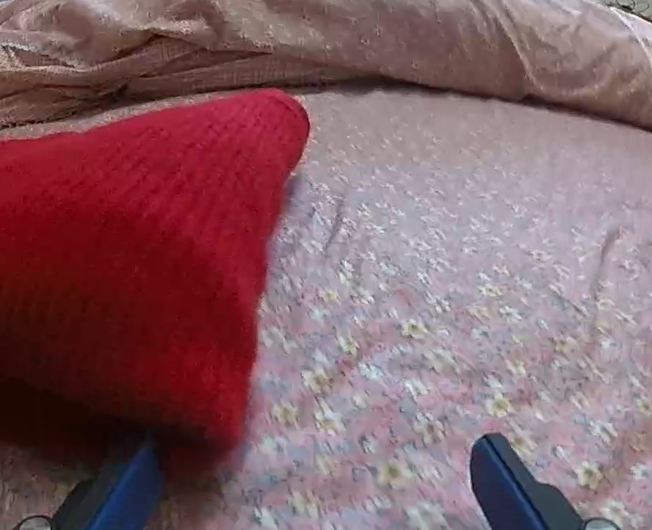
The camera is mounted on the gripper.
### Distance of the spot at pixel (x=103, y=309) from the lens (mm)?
Maybe 107 millimeters.

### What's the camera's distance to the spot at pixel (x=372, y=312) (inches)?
7.7 inches, roughly.

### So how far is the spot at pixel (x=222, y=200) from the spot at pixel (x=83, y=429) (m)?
0.095 meters or so.

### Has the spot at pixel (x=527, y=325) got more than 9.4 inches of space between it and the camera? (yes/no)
No.

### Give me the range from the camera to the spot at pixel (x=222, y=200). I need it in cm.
Roughly 15.0 centimeters.

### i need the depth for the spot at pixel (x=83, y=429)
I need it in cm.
Roughly 13.5 centimeters.

